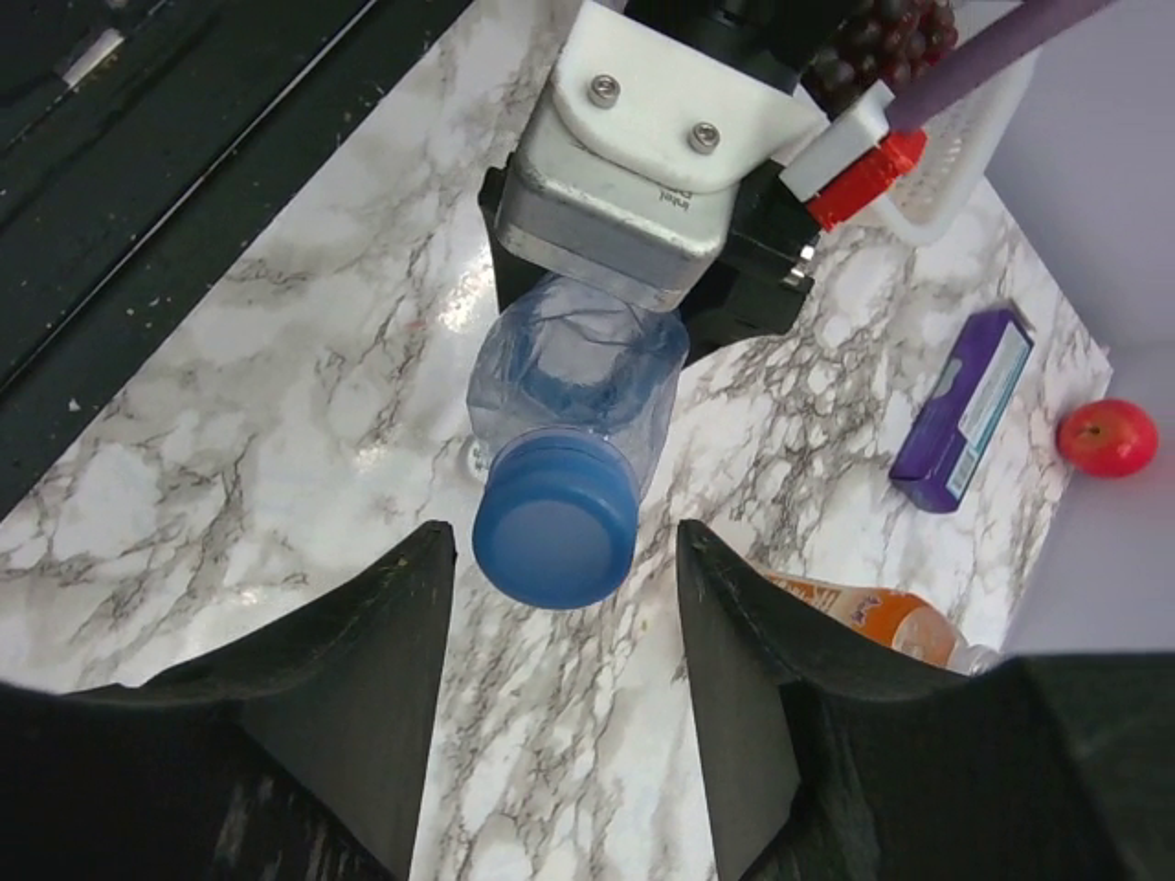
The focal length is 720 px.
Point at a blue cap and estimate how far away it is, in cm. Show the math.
Pixel: (557, 514)
Edges: (556, 432), (556, 608)
Size in pixels = 608 - 432 = 176 px
Actual size ≈ 3.6 cm
Distance from the camera = focal length * actual size / size in pixels = 720 * 3.6 / 176 = 14.7 cm
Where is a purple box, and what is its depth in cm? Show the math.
Pixel: (944, 448)
Edges: (935, 392), (998, 423)
Size in pixels = sqrt((998 - 935)^2 + (423 - 392)^2) = 70 px
Actual size ≈ 5.7 cm
Distance from the camera = focal length * actual size / size in pixels = 720 * 5.7 / 70 = 58.6 cm
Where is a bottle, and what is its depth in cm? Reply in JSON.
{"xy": [573, 384], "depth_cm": 17.4}
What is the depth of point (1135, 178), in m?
0.642
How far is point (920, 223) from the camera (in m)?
0.477
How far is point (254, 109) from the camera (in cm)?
37.7
